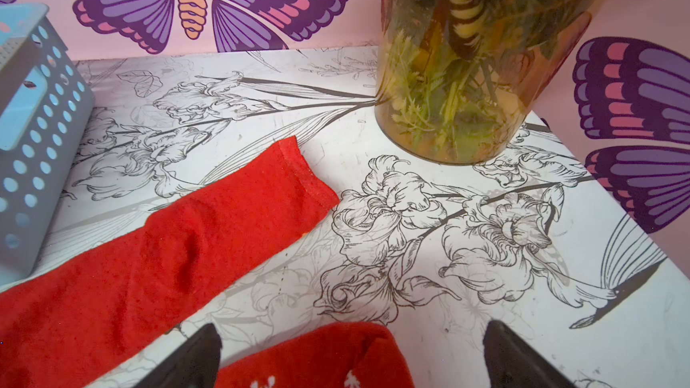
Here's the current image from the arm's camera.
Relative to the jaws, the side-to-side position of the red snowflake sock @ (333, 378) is 1 centimetre left.
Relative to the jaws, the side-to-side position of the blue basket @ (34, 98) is 23 centimetres left.
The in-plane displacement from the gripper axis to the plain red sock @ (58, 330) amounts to 16 centimetres left and 5 centimetres down.
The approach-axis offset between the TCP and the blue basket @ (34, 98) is 14 centimetres.
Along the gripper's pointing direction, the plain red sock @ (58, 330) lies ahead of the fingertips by 4 centimetres.
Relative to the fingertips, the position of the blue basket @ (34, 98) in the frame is higher.
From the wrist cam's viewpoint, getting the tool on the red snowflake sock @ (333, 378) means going down.
